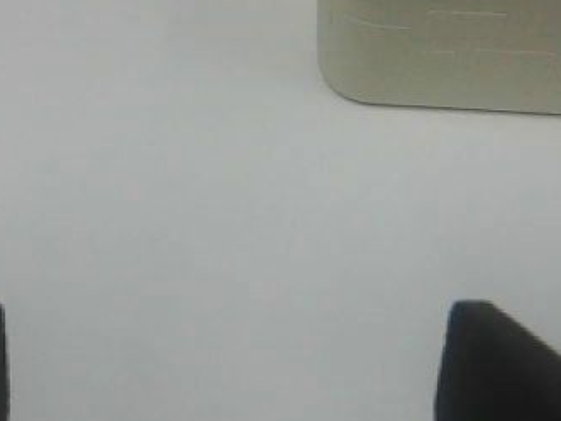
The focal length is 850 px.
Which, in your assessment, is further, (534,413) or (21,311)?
(21,311)

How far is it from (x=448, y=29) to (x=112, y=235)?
192 mm

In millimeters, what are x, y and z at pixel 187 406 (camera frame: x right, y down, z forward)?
(-40, 84, 371)

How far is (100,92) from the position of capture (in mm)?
466

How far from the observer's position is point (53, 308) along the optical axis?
1.289 feet

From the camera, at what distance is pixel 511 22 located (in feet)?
1.328

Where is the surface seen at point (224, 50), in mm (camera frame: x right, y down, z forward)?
(-33, -94, 491)

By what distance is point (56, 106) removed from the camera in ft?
1.504

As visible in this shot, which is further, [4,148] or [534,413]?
[4,148]

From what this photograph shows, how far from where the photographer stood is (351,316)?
399 millimetres

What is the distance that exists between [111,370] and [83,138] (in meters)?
0.133

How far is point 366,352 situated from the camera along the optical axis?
389 millimetres

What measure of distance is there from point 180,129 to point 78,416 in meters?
0.162

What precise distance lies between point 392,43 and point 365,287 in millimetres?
121

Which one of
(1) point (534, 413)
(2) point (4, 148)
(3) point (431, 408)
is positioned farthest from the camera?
(2) point (4, 148)

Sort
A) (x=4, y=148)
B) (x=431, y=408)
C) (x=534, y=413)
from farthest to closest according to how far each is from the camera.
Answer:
(x=4, y=148), (x=431, y=408), (x=534, y=413)

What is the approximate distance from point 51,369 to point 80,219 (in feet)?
0.257

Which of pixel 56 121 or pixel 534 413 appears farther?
pixel 56 121

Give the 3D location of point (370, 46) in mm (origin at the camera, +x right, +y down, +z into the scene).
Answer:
(45, -83, 428)

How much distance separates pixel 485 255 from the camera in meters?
0.420

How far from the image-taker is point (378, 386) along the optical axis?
380 mm

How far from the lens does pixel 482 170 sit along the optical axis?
1.472 ft

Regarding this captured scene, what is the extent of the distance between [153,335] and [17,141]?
0.446 ft
